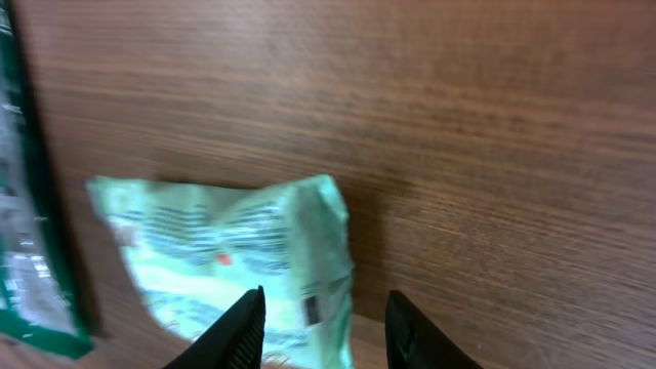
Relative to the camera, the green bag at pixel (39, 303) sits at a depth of 231 mm.
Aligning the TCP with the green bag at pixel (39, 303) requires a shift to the left.
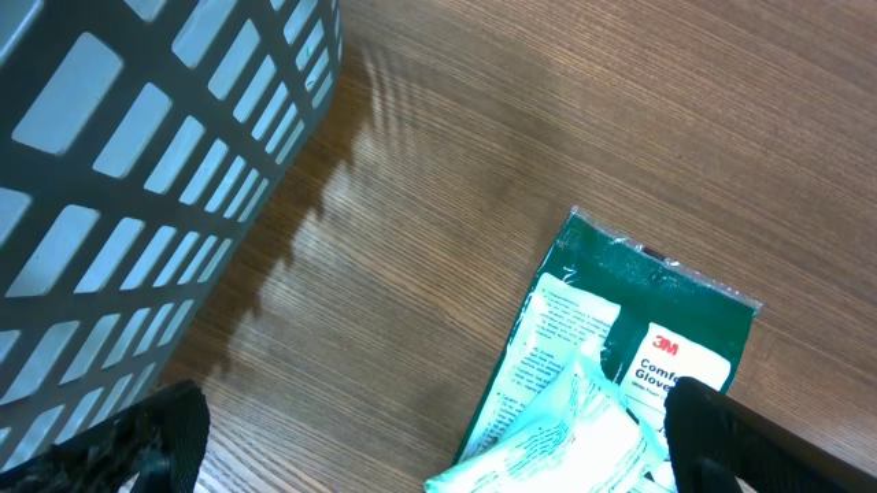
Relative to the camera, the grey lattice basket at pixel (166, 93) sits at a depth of 122 mm.
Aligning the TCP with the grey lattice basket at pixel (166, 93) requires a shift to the left.
